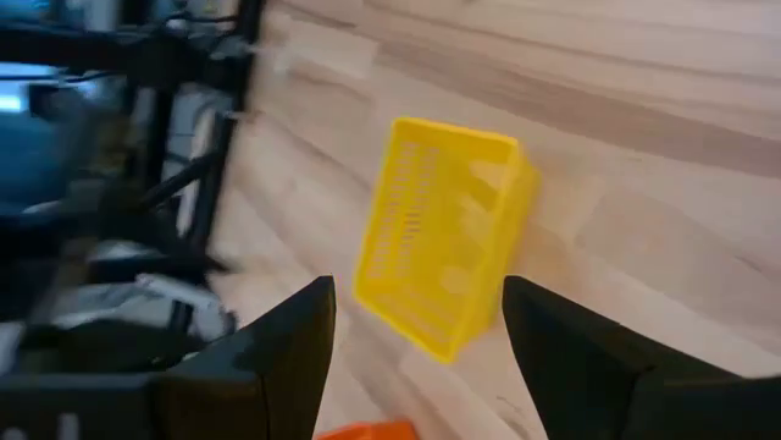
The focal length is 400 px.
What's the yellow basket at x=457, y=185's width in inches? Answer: Around 4.4 inches, I'd say.
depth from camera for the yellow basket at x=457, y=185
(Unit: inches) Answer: Looks like 12.9 inches.
